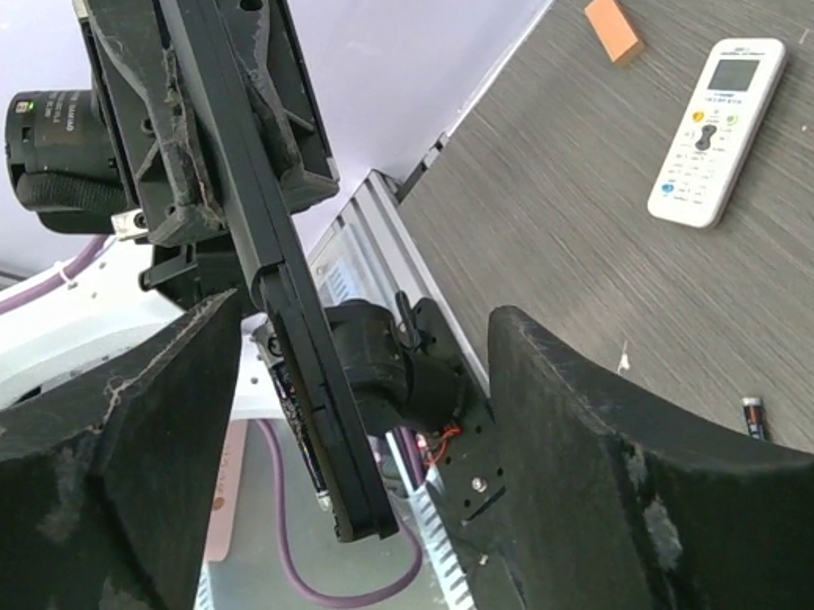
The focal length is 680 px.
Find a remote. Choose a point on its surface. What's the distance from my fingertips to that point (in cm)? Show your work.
Where the fingertips would meet: at (361, 313), depth ≈ 14.9 cm
Remote: at (747, 60), depth ≈ 44.2 cm
Ahead = object depth − fingertip depth = 44.2 − 14.9 = 29.3 cm
Right of the fingertips ≈ 24.7 cm
Down from the fingertips ≈ -13.2 cm
Total distance = √(ahead² + right² + down²) = √(29.3² + 24.7² + (-13.2)²) = 40.5 cm
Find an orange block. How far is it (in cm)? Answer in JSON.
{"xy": [623, 44], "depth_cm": 54.3}
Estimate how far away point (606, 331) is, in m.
0.489
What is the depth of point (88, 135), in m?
0.296
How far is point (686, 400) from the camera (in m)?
0.426
